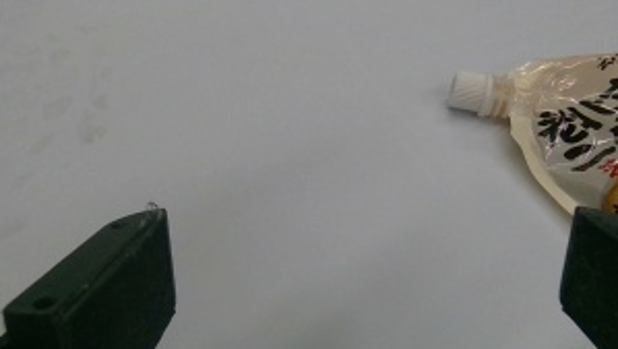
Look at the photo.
The surface at (253, 304) and the surface at (482, 135): distance?
[A] 5.1 inches
[B] 2.9 inches
[A] 5.1 inches
From this vantage point, how far off is the surface at (540, 188)?
[A] 3.8 inches
[B] 1.9 inches
[C] 14.3 inches
[D] 7.4 inches
[D] 7.4 inches
If I'm looking through this camera, how far away is the surface at (253, 304)?
[A] 20.0 inches
[B] 11.1 inches
[C] 6.1 inches
[C] 6.1 inches
From the camera's point of view, is the surface at (602, 162) more than 2.9 inches away?
[A] No
[B] Yes
[B] Yes
For this image, determine the depth of the surface at (304, 232).
[A] 6.9 inches
[B] 3.1 inches
[C] 4.6 inches
[A] 6.9 inches
